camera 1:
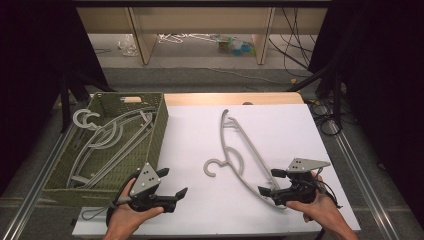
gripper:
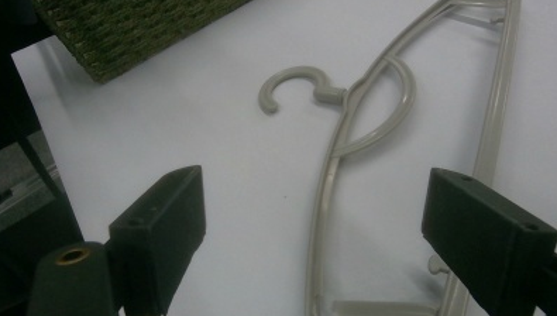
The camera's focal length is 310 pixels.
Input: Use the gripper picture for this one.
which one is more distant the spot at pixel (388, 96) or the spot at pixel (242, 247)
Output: the spot at pixel (388, 96)
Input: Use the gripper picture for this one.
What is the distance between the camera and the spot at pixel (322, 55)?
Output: 30.7 centimeters
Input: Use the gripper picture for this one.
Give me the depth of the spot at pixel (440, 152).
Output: 21.0 centimeters
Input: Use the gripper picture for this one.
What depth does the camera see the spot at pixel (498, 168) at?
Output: 19.4 centimeters
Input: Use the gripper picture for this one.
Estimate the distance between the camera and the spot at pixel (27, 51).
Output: 44.3 centimeters
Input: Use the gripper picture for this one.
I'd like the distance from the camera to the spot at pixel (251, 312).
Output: 17.3 centimeters
